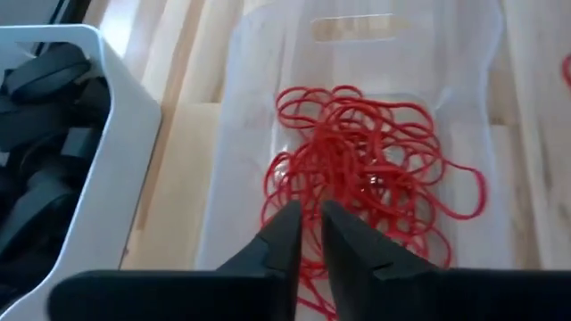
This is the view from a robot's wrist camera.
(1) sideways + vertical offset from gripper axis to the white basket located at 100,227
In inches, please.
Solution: left by 5.3 in; down by 1.9 in
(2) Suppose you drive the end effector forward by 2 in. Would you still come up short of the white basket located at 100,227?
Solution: yes
